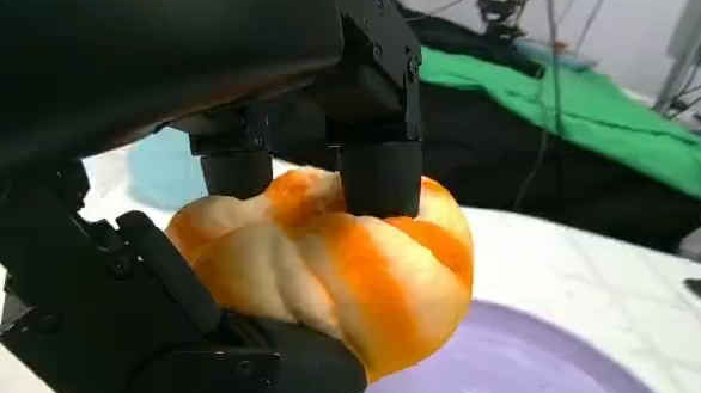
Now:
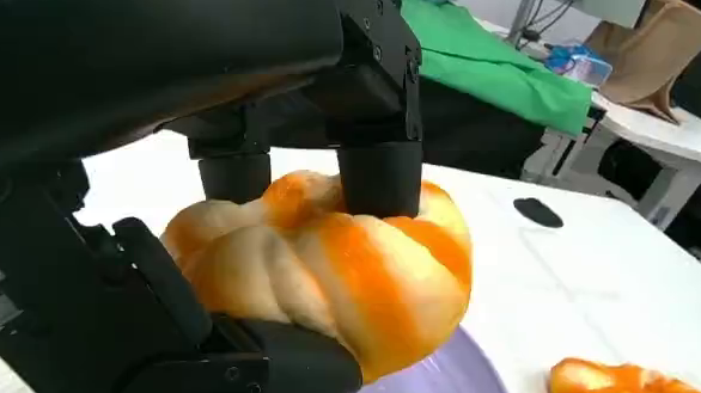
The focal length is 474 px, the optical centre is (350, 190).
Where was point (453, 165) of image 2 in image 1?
[600, 235]
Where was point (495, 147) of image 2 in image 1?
[649, 220]
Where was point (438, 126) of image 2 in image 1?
[586, 193]
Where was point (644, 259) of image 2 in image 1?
out of view
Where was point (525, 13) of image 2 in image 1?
[676, 83]
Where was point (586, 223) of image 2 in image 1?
out of view
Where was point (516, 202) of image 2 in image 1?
[686, 282]
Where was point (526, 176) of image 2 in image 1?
[683, 254]
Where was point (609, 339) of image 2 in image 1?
out of view
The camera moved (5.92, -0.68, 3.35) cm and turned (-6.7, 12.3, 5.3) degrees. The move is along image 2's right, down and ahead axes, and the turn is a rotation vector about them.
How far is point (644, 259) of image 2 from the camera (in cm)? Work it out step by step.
Match in image 1: out of view, so can't triangulate
Depth by eye ~ 50.6 cm
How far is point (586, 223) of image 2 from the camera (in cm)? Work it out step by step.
Match in image 1: out of view, so can't triangulate
Depth by eye ~ 54.6 cm
